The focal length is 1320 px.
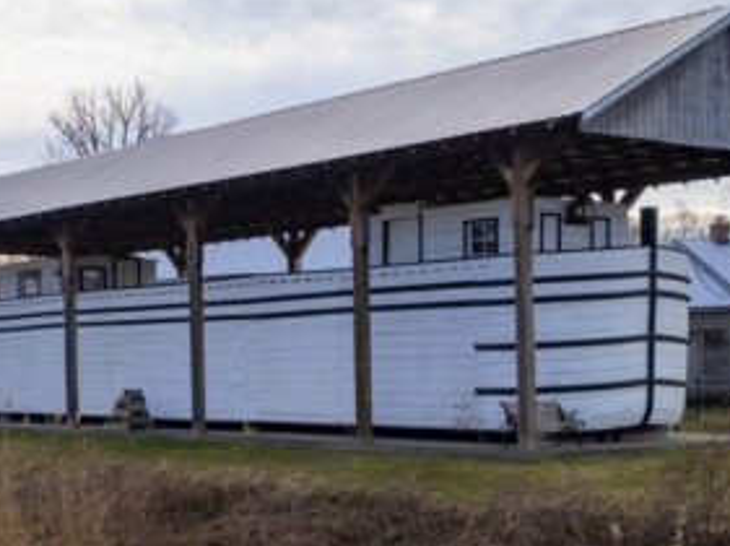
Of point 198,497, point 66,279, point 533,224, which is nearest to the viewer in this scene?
point 198,497

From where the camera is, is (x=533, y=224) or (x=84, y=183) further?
(x=84, y=183)

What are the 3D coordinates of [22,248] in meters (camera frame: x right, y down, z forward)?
(-8.19, -0.61, 31.16)

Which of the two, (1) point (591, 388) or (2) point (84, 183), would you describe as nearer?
(1) point (591, 388)

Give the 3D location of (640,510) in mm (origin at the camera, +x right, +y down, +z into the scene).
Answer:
(2664, 2321, 13132)

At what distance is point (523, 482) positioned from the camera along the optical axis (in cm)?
1551

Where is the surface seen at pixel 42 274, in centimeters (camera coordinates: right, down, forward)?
(-717, 1, 2906)

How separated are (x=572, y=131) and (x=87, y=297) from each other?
1282 cm

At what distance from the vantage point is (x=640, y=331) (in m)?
19.7

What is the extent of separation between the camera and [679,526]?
11735 mm

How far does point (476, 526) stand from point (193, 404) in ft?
35.3

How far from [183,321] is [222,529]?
377 inches

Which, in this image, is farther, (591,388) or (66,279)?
(66,279)

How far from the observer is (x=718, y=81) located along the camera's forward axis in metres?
19.6

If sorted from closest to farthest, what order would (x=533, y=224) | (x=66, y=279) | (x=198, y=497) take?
(x=198, y=497) → (x=533, y=224) → (x=66, y=279)

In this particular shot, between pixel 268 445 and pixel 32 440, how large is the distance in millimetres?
5392

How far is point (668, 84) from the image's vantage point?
1872 cm

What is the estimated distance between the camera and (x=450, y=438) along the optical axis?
1982cm

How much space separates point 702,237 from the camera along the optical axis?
150 ft

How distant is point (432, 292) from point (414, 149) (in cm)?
263

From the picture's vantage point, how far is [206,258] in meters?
33.4

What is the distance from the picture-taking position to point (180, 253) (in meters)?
29.5

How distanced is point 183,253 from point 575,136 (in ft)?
42.7
